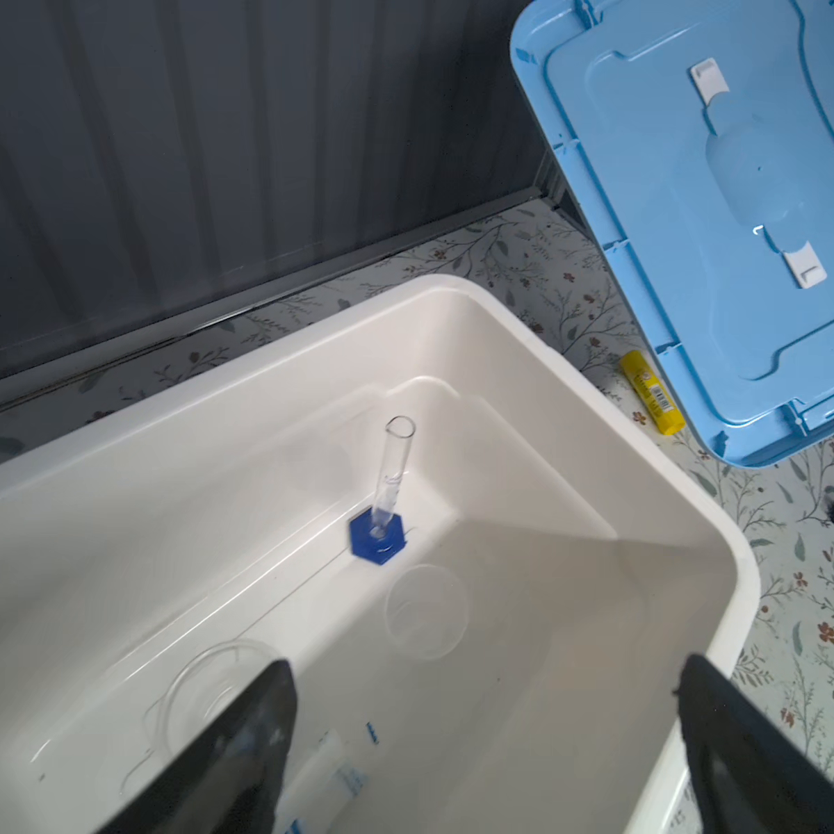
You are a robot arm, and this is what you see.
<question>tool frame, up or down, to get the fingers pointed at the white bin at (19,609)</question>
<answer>down</answer>
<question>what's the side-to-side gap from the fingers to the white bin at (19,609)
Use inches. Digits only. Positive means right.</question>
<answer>-7.3</answer>
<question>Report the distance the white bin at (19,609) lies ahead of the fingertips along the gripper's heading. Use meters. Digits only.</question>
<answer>0.077</answer>
